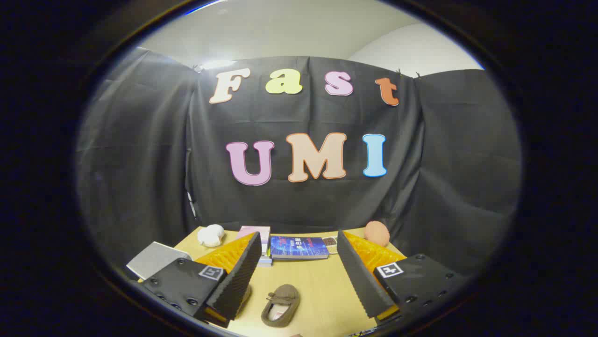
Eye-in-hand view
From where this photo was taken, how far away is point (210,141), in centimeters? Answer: 86.2 cm
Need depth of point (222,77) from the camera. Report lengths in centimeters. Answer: 79.0 cm
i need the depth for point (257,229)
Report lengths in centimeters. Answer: 69.9 cm
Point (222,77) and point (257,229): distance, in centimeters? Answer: 119.5 cm
